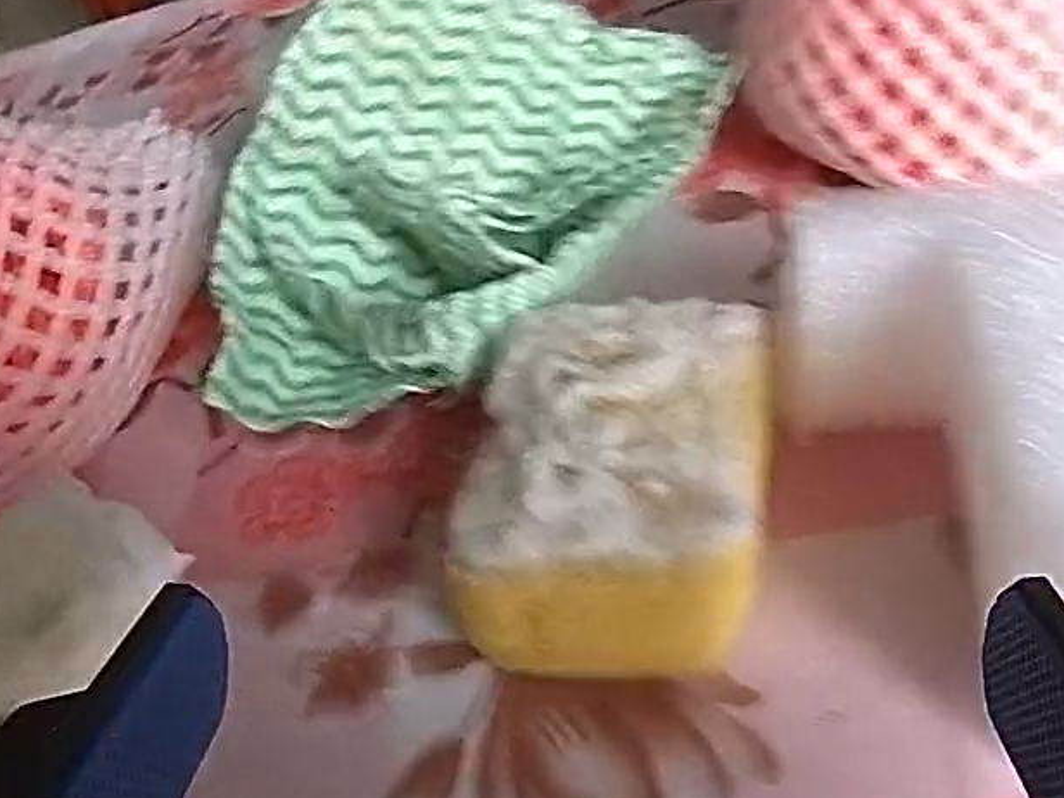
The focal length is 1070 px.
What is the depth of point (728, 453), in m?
0.17
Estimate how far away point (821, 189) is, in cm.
26.1
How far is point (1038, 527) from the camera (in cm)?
13.3
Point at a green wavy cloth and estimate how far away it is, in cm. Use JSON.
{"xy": [448, 147], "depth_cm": 22.5}
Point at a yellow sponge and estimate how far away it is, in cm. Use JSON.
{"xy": [601, 546], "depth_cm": 15.9}
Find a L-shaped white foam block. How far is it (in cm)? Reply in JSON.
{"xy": [1044, 327], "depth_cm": 14.7}
